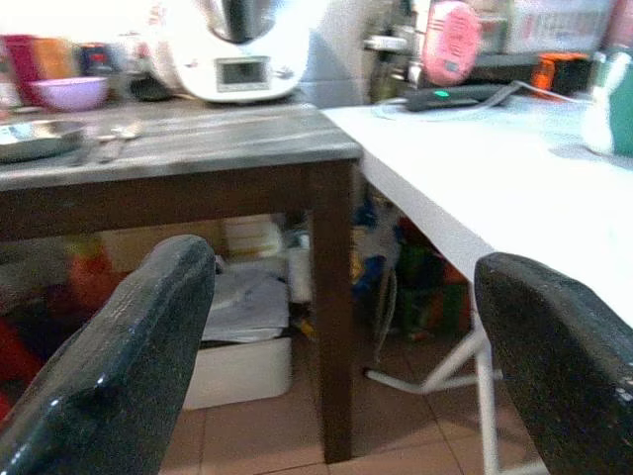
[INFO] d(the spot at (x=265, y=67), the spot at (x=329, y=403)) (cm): 70
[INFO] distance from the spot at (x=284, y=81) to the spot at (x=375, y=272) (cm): 49
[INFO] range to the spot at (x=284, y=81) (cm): 84
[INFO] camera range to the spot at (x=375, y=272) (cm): 101
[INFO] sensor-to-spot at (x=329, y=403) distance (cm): 79
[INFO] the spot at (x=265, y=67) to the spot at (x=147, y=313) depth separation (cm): 78
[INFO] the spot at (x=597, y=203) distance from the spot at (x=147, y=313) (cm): 37
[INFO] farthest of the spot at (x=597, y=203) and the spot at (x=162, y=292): spot at (x=597, y=203)
